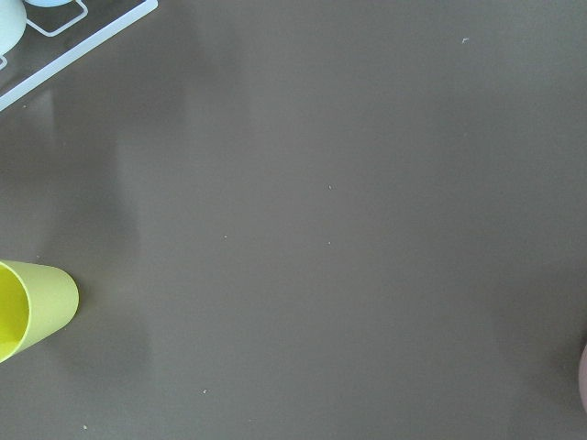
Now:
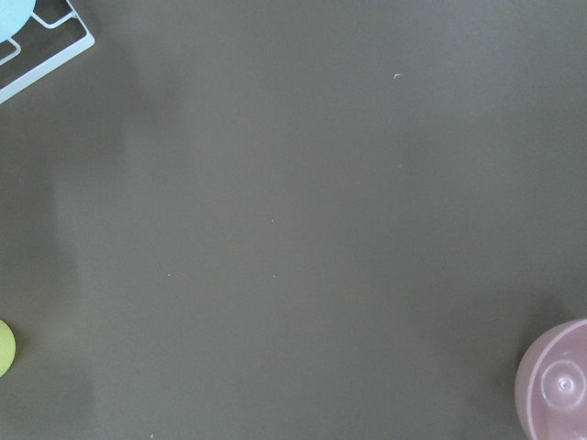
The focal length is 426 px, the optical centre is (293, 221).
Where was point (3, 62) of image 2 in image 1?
[71, 24]
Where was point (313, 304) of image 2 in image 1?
[366, 273]
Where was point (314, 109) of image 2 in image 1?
[375, 73]
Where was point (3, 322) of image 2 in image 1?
[66, 273]
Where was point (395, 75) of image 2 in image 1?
[464, 39]
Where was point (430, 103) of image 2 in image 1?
[500, 67]
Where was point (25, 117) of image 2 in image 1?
[91, 79]
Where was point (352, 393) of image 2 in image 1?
[403, 364]
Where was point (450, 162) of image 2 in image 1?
[519, 131]
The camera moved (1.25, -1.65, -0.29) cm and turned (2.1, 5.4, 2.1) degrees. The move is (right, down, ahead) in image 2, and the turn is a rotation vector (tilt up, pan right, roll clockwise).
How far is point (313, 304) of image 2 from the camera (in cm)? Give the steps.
Match in image 1: (366, 273)
Lens distortion: small
With the camera's turn undone = (366, 273) rotated by (-2.1, -5.4, -2.1) degrees = (328, 286)
Disparity in y = 286 - 304 = -18 px
Pixels from centre = 286 - 221 = 65 px
Depth = (focal length · move down - pixels from centre · move ahead) / disparity = (426 · (-1.65) - 65 · (-0.29)) / (-18) = (-702.9 - (-18.85)) / (-18) = -684.05 / (-18) = 38.0 cm
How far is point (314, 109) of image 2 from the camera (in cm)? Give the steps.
Match in image 1: (375, 73)
Lens distortion: small
With the camera's turn undone = (375, 73) rotated by (-2.1, -5.4, -2.1) degrees = (328, 90)
Disparity in y = 90 - 109 = -19 px
Pixels from centre = 90 - 221 = -131 px
Depth = (focal length · move down - pixels from centre · move ahead) / disparity = (426 · (-1.65) - (-131) · (-0.29)) / (-19) = (-702.9 - 37.99) / (-19) = -740.89 / (-19) = 39.0 cm
